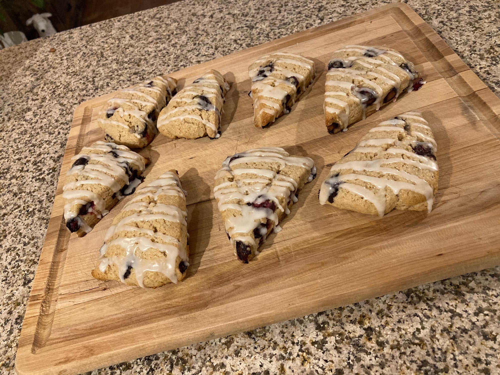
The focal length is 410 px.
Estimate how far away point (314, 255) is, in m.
0.308
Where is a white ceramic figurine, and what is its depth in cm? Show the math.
Position in the image: (42, 24)
Opposite edges: (31, 17), (55, 33)
Apparent size = √((55 − 31)² + (33 − 17)²) = 29 px
Real size ≈ 5.1 cm
Depth = focal length × real size / apparent size = 410 × 5.1 / 29 = 72.1 cm
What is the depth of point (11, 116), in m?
0.522
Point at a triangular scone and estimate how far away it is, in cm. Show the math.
Position in the image: (148, 237)
Opposite edges: (125, 282), (178, 174)
Apparent size = √((178 − 125)² + (282 − 174)²) = 120 px
Real size ≈ 9.4 cm
Depth = focal length × real size / apparent size = 410 × 9.4 / 120 = 32.1 cm
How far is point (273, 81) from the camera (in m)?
0.402
